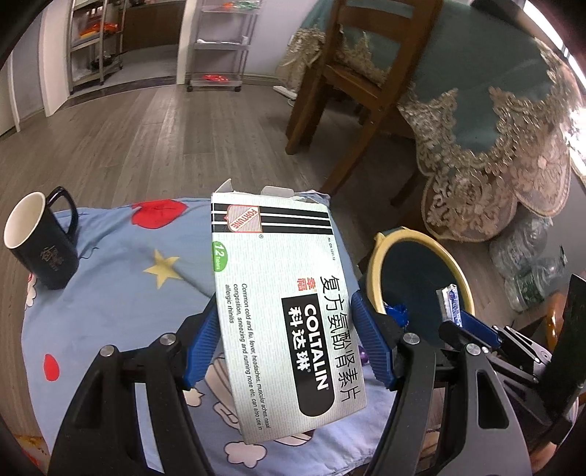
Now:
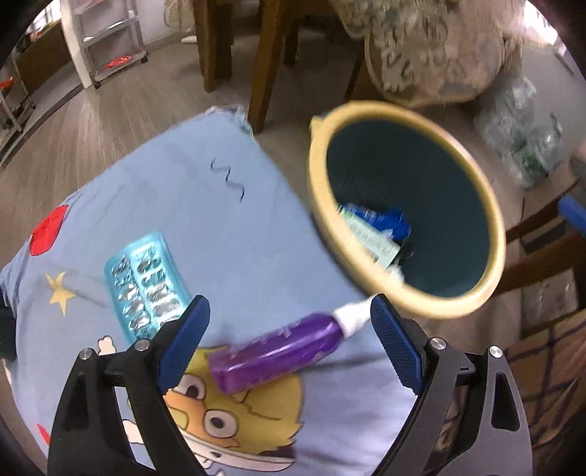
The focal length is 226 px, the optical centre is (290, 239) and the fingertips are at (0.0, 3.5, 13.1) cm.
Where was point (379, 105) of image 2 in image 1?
[422, 234]
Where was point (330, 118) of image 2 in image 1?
[392, 237]
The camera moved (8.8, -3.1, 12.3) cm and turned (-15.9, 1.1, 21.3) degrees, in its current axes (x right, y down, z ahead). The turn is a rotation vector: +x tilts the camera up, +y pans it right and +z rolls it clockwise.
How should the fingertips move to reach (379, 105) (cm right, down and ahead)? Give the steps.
In image 1: (422, 234)
Lens distortion: too large to triangulate
Depth: about 23.3 cm
Right of the camera: about 11.3 cm
Down from the camera: about -17.0 cm
From the fingertips = (right, down, depth) - fingertips = (11.3, -17.0, 23.3) - (0.0, 3.5, 13.1) = (11.3, -20.5, 10.2) cm
Between the fingers? no
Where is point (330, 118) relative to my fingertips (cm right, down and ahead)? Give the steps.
In image 1: (392, 237)
Lens distortion: too large to triangulate
Depth: about 20.7 cm
Right of the camera: about 4.2 cm
Down from the camera: about -12.5 cm
From the fingertips = (right, down, depth) - fingertips = (4.2, -12.5, 20.7) - (0.0, 3.5, 13.1) = (4.2, -16.0, 7.6) cm
Between the fingers? no
